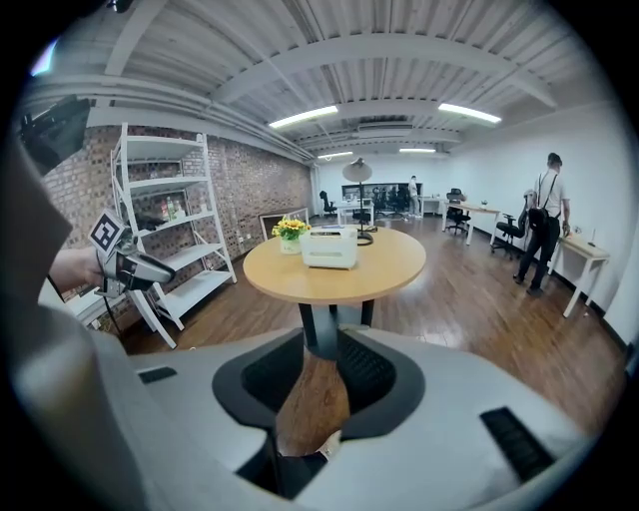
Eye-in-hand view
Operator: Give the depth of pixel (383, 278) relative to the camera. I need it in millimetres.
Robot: 465 millimetres
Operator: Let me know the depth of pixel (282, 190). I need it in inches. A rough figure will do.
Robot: 165 inches
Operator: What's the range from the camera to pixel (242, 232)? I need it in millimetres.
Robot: 2828 millimetres
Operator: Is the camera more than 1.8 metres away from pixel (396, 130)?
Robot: yes
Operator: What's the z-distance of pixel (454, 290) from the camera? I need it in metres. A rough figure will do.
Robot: 1.29 metres
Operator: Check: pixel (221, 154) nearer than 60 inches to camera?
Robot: no
